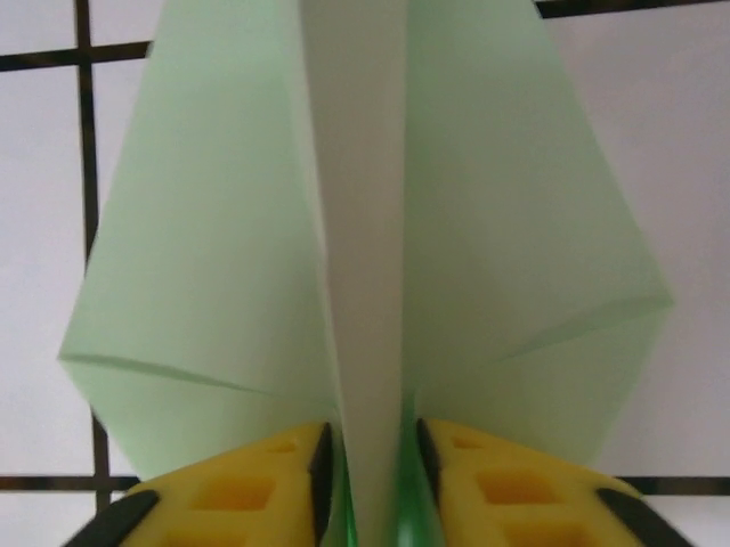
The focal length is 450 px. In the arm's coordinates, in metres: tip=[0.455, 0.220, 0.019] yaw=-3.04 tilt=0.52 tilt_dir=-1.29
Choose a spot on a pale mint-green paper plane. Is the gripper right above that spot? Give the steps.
Pale mint-green paper plane: pixel (368, 227)
Going straight down, the gripper lands at: (375, 442)
Gap right in the picture ≈ 0.000 m
Gap up in the picture ≈ 0.045 m
Picture right, in the arm's axes = (cos(yaw), sin(yaw)) = (cos(-3.04), sin(-3.04)) = (-0.995, -0.101)
Picture up, in the arm's axes = (-sin(yaw), cos(yaw)) = (0.101, -0.995)
Move = gap right * picture right + gap up * picture up = 0.000 * (-0.995, -0.101) + 0.045 * (0.101, -0.995) = (0.005, -0.045) m
Goal = tip + move = (0.455, 0.220) + (0.005, -0.045) = (0.460, 0.175) m
Length of the move = sqrt(0.005^2 + (-0.045)^2) = 0.045 m
Lined up (within 0.02 m)? 0.045 >= 0.02, so no
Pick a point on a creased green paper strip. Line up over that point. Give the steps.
Creased green paper strip: pixel (196, 352)
Going straight down, the gripper lands at: (375, 442)
Gap right in the picture ≈ -0.039 m
Gap up in the picture ≈ 0.019 m
Picture right, in the arm's axes = (cos(yaw), sin(yaw)) = (cos(-3.04), sin(-3.04)) = (-0.995, -0.101)
Picture up, in the arm's axes = (-sin(yaw), cos(yaw)) = (0.101, -0.995)
Move = gap right * picture right + gap up * picture up = -0.039 * (-0.995, -0.101) + 0.019 * (0.101, -0.995) = (0.041, -0.015) m
Goal = tip + move = (0.455, 0.220) + (0.041, -0.015) = (0.496, 0.205) m
Length of the move = sqrt(0.041^2 + (-0.015)^2) = 0.044 m
Lined up already (within 0.02 m)? 0.044 >= 0.02, so no
